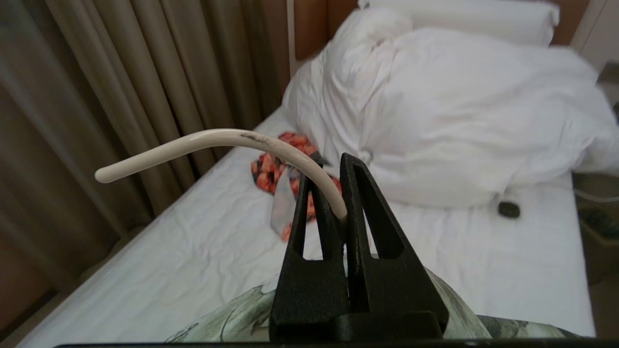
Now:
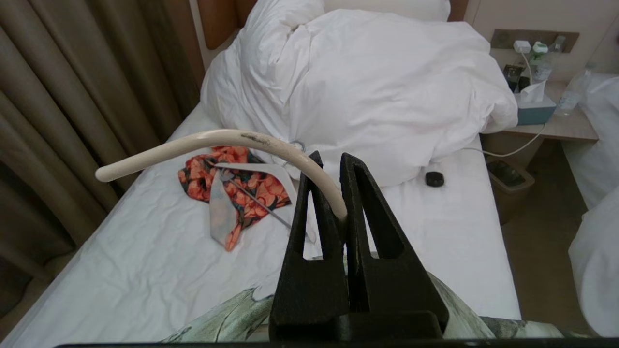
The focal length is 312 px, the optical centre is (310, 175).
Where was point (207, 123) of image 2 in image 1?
[284, 125]
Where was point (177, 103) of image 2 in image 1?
[260, 106]
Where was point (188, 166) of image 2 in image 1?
[261, 159]
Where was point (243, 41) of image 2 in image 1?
[329, 51]
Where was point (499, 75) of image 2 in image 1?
[604, 107]
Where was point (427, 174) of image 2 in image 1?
[501, 203]
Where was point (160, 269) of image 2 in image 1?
[221, 245]
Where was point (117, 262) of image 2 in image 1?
[187, 232]
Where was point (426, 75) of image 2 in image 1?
[513, 97]
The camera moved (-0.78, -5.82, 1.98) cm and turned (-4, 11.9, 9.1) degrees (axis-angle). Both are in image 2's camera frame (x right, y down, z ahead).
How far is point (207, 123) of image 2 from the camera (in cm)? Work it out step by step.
Match in image 1: (284, 125)
Lens distortion: small
With the camera's turn undone = (284, 125) rotated by (4, -11.9, -9.1) degrees = (206, 110)
Shift in y = 110 − 123 = -13 px
Pixels from centre = 110 − 175 = -65 px
Depth = (focal length × move down − pixels from centre × move ahead) ÷ shift = (312 × (-5.82) − (-65) × 1.98) ÷ (-13) = (-1815.84 − (-128.7)) ÷ (-13) = -1687.14 ÷ (-13) = 129.8 cm
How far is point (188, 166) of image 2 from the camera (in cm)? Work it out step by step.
Match in image 1: (261, 159)
Lens distortion: small
With the camera's turn undone = (261, 159) rotated by (4, -11.9, -9.1) degrees = (187, 149)
Shift in y = 149 − 166 = -17 px
Pixels from centre = 149 − 175 = -26 px
Depth = (focal length × move down − pixels from centre × move ahead) ÷ shift = (312 × (-5.82) − (-26) × 1.98) ÷ (-17) = (-1815.84 − (-51.48)) ÷ (-17) = -1764.36 ÷ (-17) = 103.8 cm
